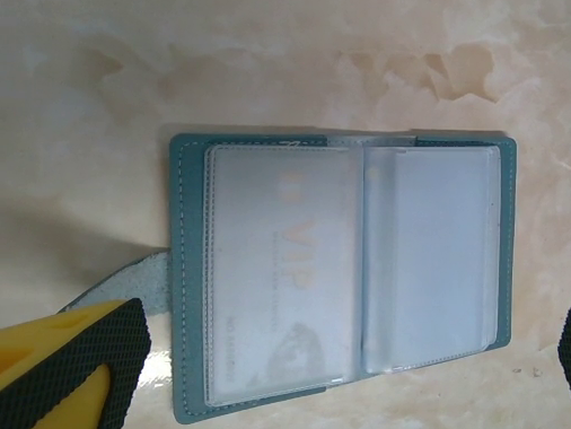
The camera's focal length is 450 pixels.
In which horizontal direction in the image must the pale card be moved to line up with the gripper?
=> right
Looking at this image, if the gripper moves 120 mm forward, will the fingertips travel beyond the card holder seen at <342, 276>? Reply YES or NO.
=> YES
